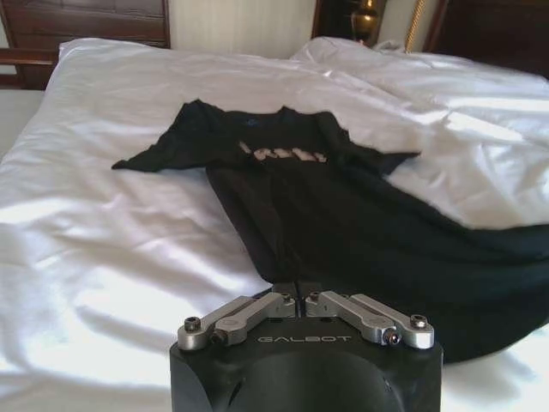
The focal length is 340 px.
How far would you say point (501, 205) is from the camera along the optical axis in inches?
21.19

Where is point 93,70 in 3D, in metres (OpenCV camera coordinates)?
(-0.558, -0.426, 1.021)

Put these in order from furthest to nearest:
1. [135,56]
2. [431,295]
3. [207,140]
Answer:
[135,56], [207,140], [431,295]

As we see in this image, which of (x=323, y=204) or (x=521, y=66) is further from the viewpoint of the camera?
(x=521, y=66)

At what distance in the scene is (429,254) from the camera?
401 millimetres

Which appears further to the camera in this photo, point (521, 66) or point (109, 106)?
point (521, 66)

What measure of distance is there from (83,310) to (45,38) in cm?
303.7

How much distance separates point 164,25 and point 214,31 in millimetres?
698

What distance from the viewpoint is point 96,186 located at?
44.2 cm

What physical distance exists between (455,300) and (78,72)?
45.02 inches

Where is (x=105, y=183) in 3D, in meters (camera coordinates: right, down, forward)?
(-0.228, -0.036, 0.450)

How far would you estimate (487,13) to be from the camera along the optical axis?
185.7cm

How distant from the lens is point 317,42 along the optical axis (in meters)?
1.75

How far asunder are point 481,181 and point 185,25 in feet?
11.06

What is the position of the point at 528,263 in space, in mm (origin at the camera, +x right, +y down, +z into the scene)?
(303, 64, 403)

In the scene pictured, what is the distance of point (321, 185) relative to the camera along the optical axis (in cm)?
50.7

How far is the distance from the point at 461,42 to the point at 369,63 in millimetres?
1072

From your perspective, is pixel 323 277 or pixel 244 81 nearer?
pixel 323 277

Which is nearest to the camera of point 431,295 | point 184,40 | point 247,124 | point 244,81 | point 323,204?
point 431,295

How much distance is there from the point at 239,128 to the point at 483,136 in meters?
0.65

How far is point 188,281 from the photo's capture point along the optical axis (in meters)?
0.32

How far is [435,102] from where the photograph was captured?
1072 millimetres

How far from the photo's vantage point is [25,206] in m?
0.39
